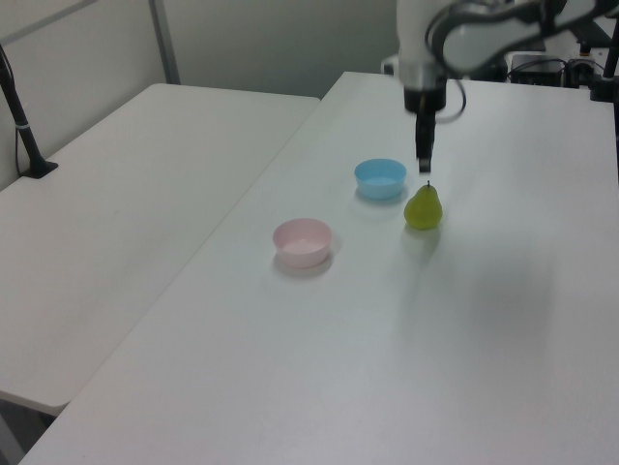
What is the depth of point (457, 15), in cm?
85.4
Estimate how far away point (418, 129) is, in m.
1.039
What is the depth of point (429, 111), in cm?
104.5
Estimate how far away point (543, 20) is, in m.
0.825
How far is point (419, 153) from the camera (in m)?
1.057
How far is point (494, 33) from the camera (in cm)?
84.5
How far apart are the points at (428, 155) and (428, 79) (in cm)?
13.2
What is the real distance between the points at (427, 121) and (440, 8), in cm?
19.6
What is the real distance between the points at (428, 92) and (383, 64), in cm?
11.2
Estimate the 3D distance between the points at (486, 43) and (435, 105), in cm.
19.6
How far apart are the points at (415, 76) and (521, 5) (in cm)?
22.3
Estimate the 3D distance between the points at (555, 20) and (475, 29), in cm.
10.8
